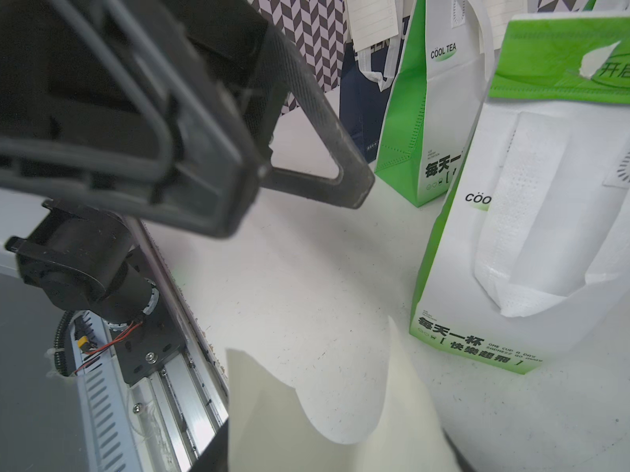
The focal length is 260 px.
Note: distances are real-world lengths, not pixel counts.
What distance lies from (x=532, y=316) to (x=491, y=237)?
0.08 m

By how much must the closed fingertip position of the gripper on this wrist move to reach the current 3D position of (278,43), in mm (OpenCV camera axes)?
(-19, -132, 24)

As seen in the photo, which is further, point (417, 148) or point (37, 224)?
point (417, 148)

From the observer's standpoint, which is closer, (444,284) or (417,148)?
(444,284)

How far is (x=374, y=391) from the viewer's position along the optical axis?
27.3cm

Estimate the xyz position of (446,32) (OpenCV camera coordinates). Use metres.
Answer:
(0.142, -0.206, 0.296)

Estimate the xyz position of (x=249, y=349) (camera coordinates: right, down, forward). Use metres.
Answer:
(-0.078, 0.127, 0.309)

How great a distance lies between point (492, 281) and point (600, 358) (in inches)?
8.19

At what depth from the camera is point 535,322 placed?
0.703 ft

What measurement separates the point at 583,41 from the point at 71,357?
20.65 inches

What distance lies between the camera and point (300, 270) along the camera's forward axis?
37.2 centimetres

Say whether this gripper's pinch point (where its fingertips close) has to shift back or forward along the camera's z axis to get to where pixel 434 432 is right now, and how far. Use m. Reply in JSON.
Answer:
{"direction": "back", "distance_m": 0.024}

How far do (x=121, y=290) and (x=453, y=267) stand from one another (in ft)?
1.18

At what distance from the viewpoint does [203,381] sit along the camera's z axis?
29.1cm

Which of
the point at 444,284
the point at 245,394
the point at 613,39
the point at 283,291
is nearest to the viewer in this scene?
the point at 245,394

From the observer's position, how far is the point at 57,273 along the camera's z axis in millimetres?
248

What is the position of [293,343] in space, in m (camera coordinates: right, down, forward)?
(-0.025, 0.120, 0.310)

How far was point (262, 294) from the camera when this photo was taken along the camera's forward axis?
0.35m

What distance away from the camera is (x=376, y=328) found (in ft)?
1.03

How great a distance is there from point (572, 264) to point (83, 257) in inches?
15.67

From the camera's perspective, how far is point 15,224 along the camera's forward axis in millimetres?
245

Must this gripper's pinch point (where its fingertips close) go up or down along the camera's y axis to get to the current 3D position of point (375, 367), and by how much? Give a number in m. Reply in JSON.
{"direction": "down", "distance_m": 0.081}

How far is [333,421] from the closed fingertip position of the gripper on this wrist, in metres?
0.21

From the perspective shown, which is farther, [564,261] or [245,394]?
[564,261]

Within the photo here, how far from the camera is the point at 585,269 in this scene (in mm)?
172

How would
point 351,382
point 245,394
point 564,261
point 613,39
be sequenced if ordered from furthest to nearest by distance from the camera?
point 351,382
point 564,261
point 613,39
point 245,394

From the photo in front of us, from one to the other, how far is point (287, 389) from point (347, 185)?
0.08 metres
